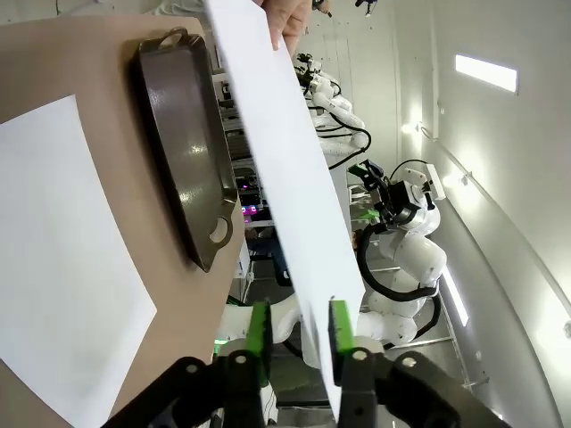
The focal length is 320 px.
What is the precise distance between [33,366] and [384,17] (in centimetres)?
556.4

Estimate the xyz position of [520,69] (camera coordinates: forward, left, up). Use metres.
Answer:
(2.100, -2.060, 1.431)

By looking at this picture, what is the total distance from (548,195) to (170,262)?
2.873m

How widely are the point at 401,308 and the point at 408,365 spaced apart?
0.982 meters

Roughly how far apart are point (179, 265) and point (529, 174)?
3001 millimetres

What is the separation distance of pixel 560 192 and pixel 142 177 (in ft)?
9.257

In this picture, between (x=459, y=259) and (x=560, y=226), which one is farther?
(x=459, y=259)

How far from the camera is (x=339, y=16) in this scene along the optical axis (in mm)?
4228

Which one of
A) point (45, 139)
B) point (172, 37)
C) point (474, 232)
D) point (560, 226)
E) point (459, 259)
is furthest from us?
point (459, 259)

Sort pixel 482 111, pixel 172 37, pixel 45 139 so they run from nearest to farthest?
pixel 45 139
pixel 172 37
pixel 482 111

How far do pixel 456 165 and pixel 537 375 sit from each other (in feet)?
8.436

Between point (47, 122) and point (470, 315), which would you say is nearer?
point (47, 122)

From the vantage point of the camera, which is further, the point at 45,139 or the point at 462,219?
the point at 462,219

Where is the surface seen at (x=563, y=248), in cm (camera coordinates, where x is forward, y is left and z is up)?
(193.6, -221.0, -15.2)

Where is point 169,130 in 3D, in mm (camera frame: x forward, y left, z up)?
(487, 200, 163)

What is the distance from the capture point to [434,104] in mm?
3785

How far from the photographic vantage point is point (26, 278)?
0.198 m

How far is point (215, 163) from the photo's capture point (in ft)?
2.282

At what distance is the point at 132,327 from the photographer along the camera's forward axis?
0.348 meters

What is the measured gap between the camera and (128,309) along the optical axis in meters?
0.344

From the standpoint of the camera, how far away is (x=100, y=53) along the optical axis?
29.8 cm

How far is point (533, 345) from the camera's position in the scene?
2270 millimetres

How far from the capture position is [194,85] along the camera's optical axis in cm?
58.8
